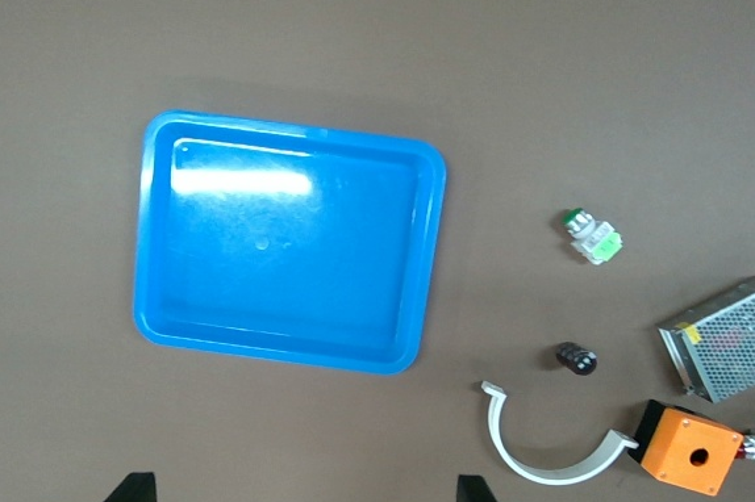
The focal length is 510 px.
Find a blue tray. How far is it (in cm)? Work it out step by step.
Position in the image: (288, 260)
Endpoints: (138, 224), (433, 261)
Size in pixels = sqrt((433 - 138)^2 + (261 - 224)^2) = 297 px
Real size: about 33.3 cm
Distance from the camera = focal length * real size / size in pixels = 510 * 33.3 / 297 = 57.2 cm
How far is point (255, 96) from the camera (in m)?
0.57
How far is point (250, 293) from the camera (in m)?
0.61
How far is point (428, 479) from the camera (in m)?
0.64
